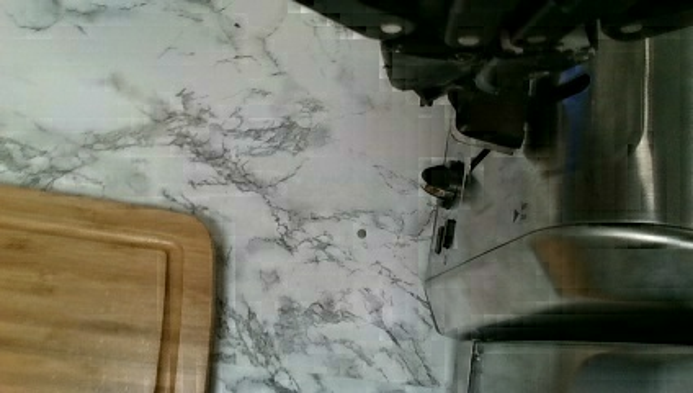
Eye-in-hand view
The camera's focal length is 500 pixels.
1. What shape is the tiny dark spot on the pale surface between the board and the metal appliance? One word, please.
Round
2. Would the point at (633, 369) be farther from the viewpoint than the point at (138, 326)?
No
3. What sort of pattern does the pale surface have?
It has irregular grey veins running across it, like marble.
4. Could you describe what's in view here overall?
The camera looks down on a pale surface with dark, marble-like veining. Part of a wooden board shows at the lower left, and a shiny metallic appliance stands on the right. Dark mechanical parts, probably the gripper's, reach in from the top right.
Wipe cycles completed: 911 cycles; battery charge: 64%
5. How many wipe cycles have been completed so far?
911 wipe cycles have been completed.
